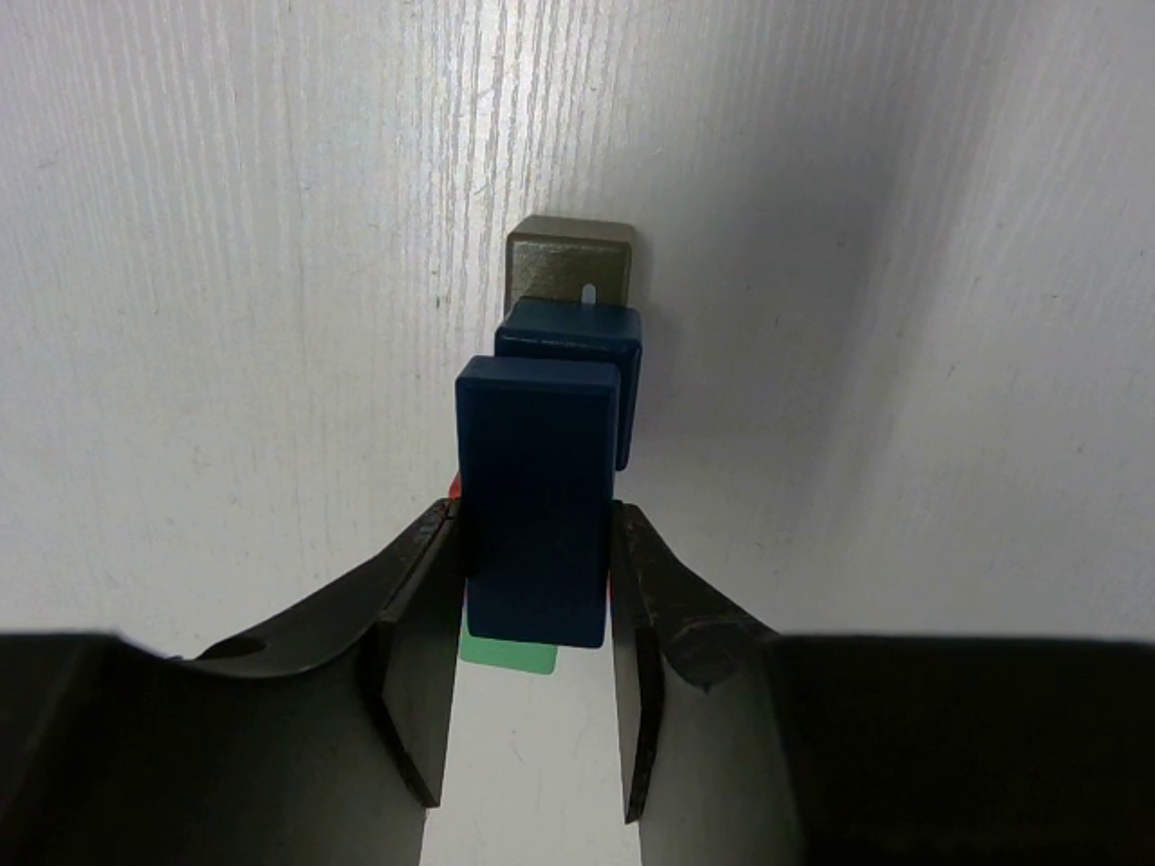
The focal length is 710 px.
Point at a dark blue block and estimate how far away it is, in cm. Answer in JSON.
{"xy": [535, 419], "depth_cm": 13.0}
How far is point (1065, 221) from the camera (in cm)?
17.7
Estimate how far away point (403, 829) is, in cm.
9.5
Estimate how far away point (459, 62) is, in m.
0.176
